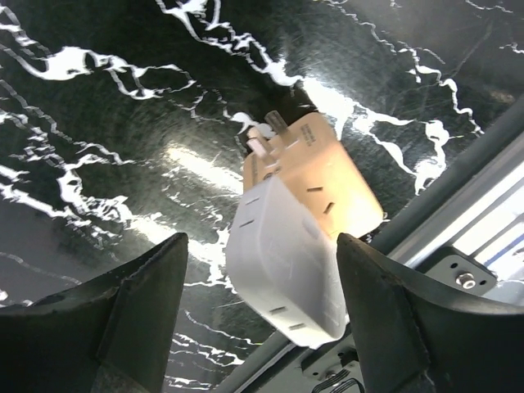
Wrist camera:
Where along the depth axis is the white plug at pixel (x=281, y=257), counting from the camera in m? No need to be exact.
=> 0.12
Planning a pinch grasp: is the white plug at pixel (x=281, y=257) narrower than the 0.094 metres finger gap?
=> Yes
